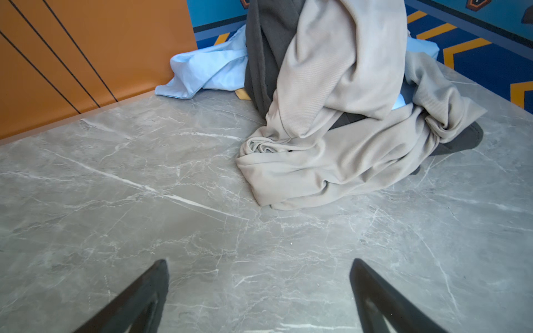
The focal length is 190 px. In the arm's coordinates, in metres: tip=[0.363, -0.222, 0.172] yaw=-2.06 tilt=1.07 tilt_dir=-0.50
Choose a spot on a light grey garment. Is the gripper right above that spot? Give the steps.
Light grey garment: pixel (304, 164)
Spot straight below the gripper: (256, 288)
Offset right in the image ≈ 0.073 m
Offset up in the image ≈ 0.152 m
Image right, in the arm's axes = (cos(yaw), sin(yaw)) = (cos(-2.06), sin(-2.06)) = (-0.470, -0.883)
Image up, in the arm's axes = (-sin(yaw), cos(yaw)) = (0.883, -0.470)
Move = offset right × image right + offset up × image up = 0.073 × (-0.470, -0.883) + 0.152 × (0.883, -0.470) = (0.100, -0.136) m
Target = tip + move = (0.363, -0.222) + (0.100, -0.136) = (0.463, -0.358) m
Length of the move = √(0.100² + (-0.136)²) = 0.169 m
Lined up (within 0.02 m)? 0.169 ≥ 0.02, so no
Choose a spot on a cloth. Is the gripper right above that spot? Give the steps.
Cloth: pixel (211, 67)
Spot straight below the gripper: (256, 288)
Offset right in the image ≈ -0.081 m
Offset up in the image ≈ 0.307 m
Image right, in the arm's axes = (cos(yaw), sin(yaw)) = (cos(-2.06), sin(-2.06)) = (-0.470, -0.883)
Image up, in the arm's axes = (-sin(yaw), cos(yaw)) = (0.883, -0.470)
Move = offset right × image right + offset up × image up = -0.081 × (-0.470, -0.883) + 0.307 × (0.883, -0.470) = (0.309, -0.073) m
Target = tip + move = (0.363, -0.222) + (0.309, -0.073) = (0.672, -0.295) m
Length of the move = √(0.309² + (-0.073)²) = 0.318 m
Lined up (within 0.02 m)? 0.318 ≥ 0.02, so no
